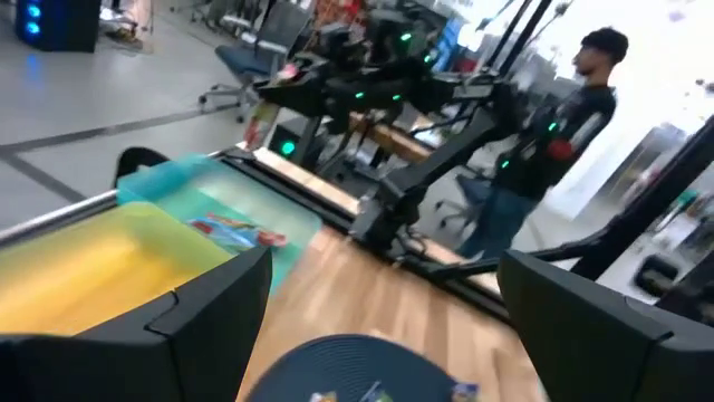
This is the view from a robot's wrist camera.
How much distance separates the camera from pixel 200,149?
2.581 metres.
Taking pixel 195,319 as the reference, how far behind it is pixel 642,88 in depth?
4.019 metres.
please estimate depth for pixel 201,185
0.634 metres.
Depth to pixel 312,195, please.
0.797 metres.
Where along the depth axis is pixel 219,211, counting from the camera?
0.617 metres.
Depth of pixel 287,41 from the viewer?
3.392 metres.
